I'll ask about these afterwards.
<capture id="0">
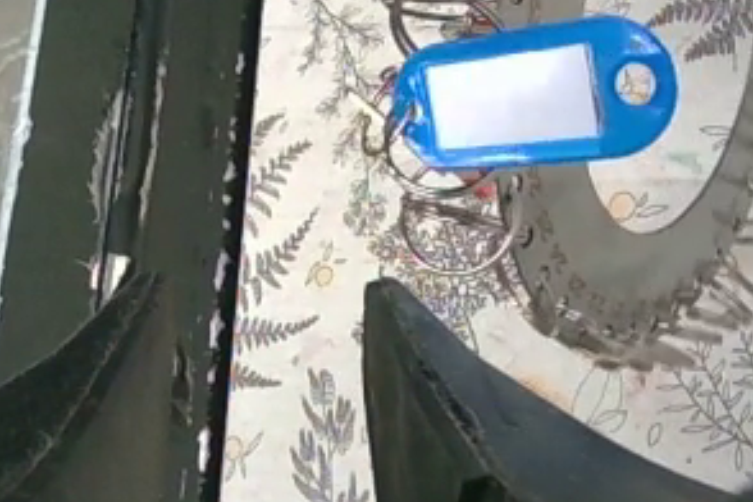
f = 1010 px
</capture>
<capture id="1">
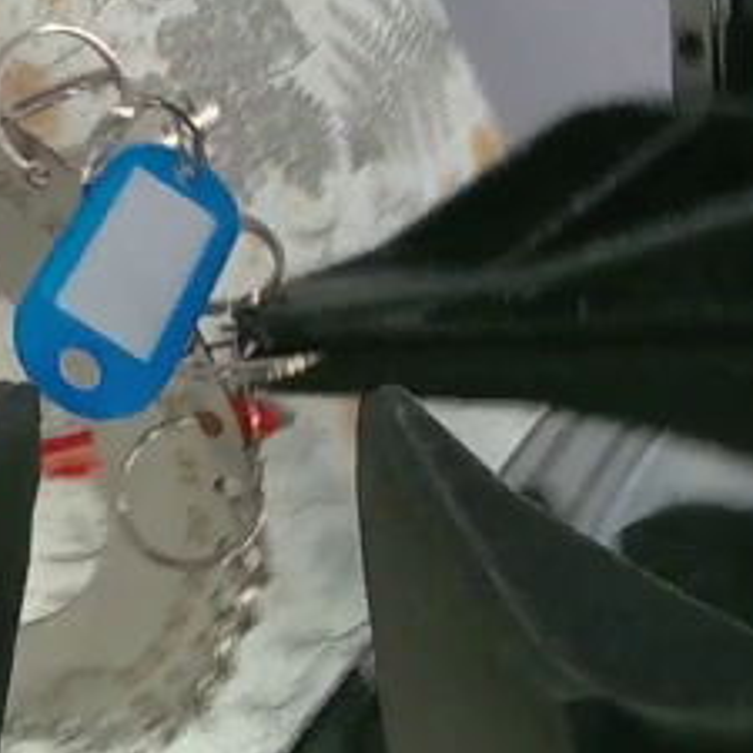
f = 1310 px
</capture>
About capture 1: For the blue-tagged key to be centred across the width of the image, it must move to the right.
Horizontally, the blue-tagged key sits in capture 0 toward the right.
